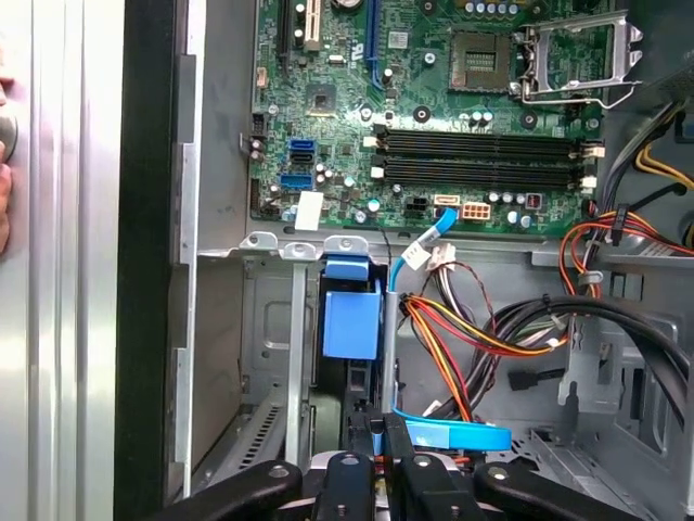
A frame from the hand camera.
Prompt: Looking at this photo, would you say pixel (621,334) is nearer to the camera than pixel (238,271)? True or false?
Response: True.

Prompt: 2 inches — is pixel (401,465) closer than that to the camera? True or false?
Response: False.

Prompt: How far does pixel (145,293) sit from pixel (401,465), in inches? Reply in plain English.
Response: Best guess: 4.1 inches.

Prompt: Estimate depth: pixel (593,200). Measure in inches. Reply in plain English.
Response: I'd say 11.4 inches.

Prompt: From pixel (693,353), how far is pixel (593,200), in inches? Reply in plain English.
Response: ~4.8 inches

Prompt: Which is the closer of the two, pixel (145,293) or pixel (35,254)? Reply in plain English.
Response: Pixel (145,293) is the nearer one.

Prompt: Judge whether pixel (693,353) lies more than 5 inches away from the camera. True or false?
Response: True.

